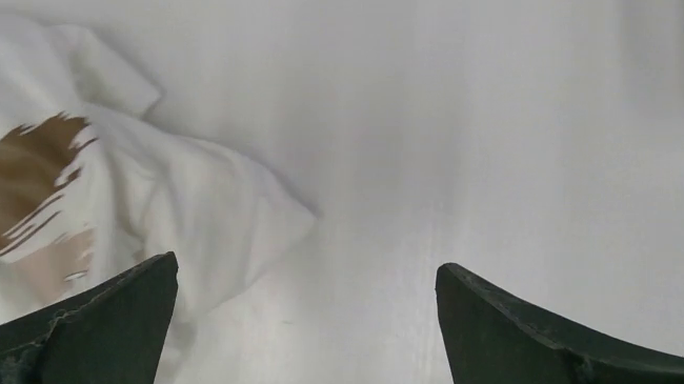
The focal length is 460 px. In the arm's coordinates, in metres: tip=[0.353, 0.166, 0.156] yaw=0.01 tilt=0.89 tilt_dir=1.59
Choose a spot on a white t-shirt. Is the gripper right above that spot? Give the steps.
White t-shirt: at (48, 192)
Spot straight below the gripper: (310, 249)
Gap right in the picture: about -0.134 m
Gap up in the picture: about 0.032 m
Picture right, in the arm's axes = (cos(yaw), sin(yaw)) = (cos(0.01), sin(0.01)) = (1.000, 0.010)
Picture up, in the arm's axes = (-sin(yaw), cos(yaw)) = (-0.010, 1.000)
Move = gap right * picture right + gap up * picture up = -0.134 * (1.000, 0.010) + 0.032 * (-0.010, 1.000) = (-0.134, 0.031) m
New position = tip + move = (0.353, 0.166) + (-0.134, 0.031) = (0.219, 0.197) m
Length of the move = sqrt((-0.134)^2 + 0.031^2) = 0.138 m
Lined up (within 0.02 m)? 0.138 >= 0.02, so no
